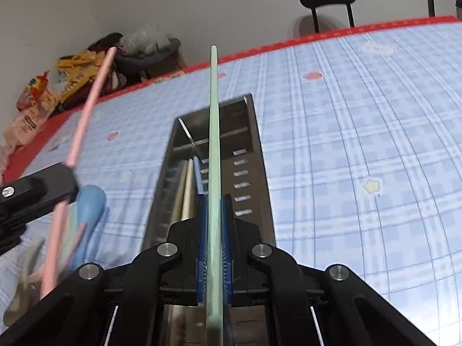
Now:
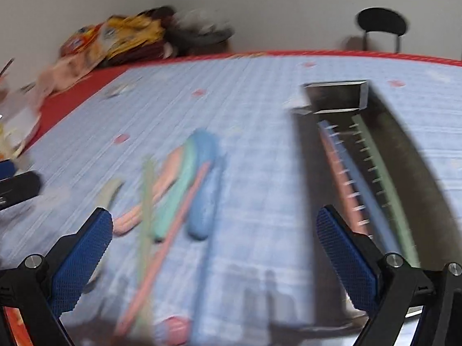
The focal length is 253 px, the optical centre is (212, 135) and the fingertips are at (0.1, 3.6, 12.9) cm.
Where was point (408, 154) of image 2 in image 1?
[263, 189]
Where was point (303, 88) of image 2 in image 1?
[173, 122]
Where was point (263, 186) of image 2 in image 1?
[128, 240]
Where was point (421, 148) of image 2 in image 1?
[309, 173]
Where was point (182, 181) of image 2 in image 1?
[68, 242]
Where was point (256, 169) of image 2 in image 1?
[126, 223]
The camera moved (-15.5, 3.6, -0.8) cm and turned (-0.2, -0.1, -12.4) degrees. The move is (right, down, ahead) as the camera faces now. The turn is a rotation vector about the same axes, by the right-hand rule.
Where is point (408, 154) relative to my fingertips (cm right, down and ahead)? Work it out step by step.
Same point in image 1: (263, 189)
Lens distortion: too large to triangulate
Depth by eye: about 18.1 cm
Right of the camera: about 18.0 cm
Down from the camera: about 1.8 cm
From the fingertips = (right, down, depth) - fingertips = (18.0, 1.8, 18.1) - (0.1, 3.6, 12.9) = (17.9, -1.8, 5.2) cm
Between the fingers? no
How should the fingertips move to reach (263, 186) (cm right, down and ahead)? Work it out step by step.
Same point in image 1: (128, 240)
Lens distortion: too large to triangulate
Depth by eye: about 23.8 cm
Right of the camera = (x - centre x) * depth / focal length = (263 - 212) * 23.8 / 253 = 4.8 cm
Down from the camera = (y - centre y) * depth / focal length = (186 - 135) * 23.8 / 253 = 4.8 cm
From the fingertips = (right, down, depth) - fingertips = (4.8, 4.8, 23.8) - (0.1, 3.6, 12.9) = (4.7, 1.2, 10.9) cm
Between the fingers? no
